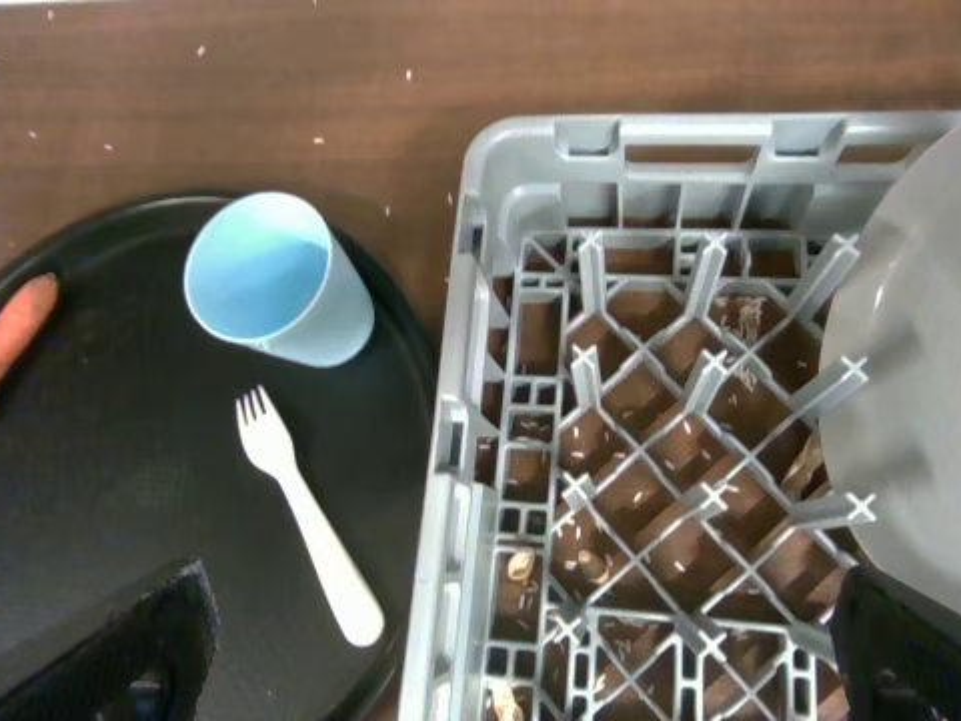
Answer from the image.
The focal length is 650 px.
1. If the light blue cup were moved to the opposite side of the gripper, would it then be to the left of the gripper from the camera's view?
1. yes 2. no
2. no
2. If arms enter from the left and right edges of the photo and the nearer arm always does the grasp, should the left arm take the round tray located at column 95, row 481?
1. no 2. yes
2. yes
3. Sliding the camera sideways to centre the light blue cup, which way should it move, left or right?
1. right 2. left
2. left
